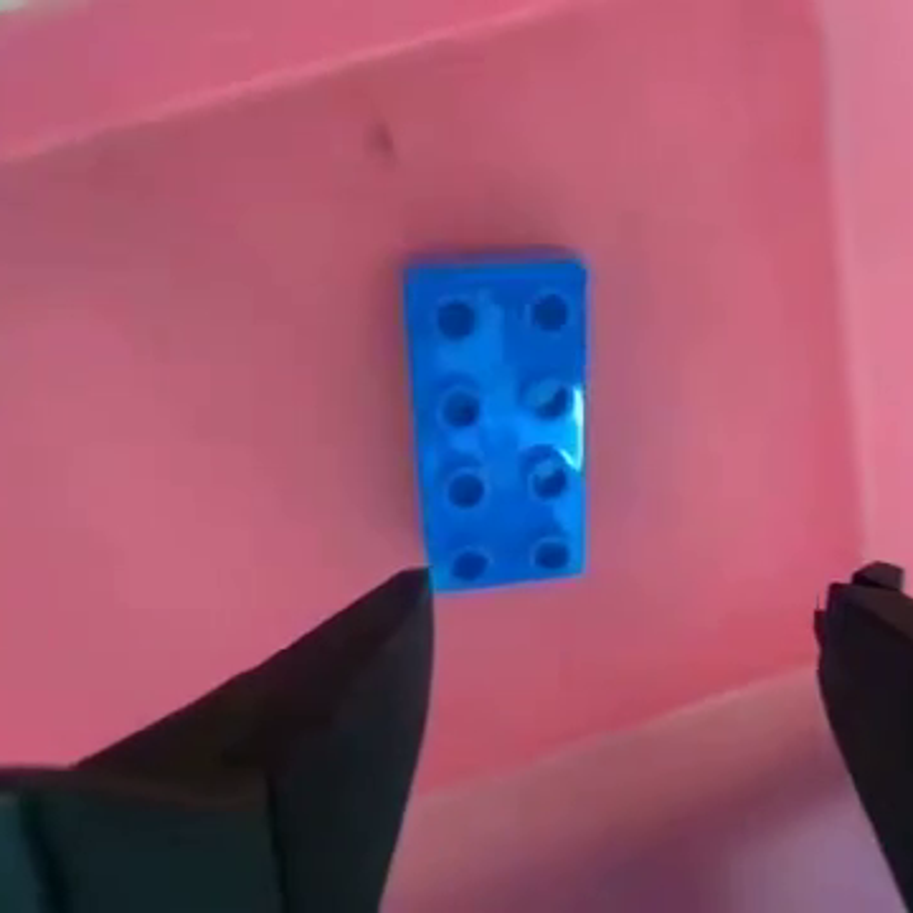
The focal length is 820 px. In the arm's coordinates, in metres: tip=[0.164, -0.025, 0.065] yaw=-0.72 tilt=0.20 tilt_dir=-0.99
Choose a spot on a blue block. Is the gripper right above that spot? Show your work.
Blue block: at (495, 417)
Where the gripper would land: (535, 438)
Offset right in the picture ≈ -0.007 m
Offset up in the picture ≈ 0.005 m
Picture right, in the arm's axes = (cos(yaw), sin(yaw)) = (cos(-0.72), sin(-0.72)) = (0.752, -0.659)
Picture up, in the arm's axes = (-sin(yaw), cos(yaw)) = (0.659, 0.752)
Move = offset right × picture right + offset up × picture up = -0.007 × (0.752, -0.659) + 0.005 × (0.659, 0.752) = (-0.002, 0.008) m
New position = tip + move = (0.164, -0.025) + (-0.002, 0.008) = (0.162, -0.017) m
Distance to move = √((-0.002)² + 0.008²) = 0.008 m
Lined up (within 0.02 m)? 0.008 < 0.02, so yes
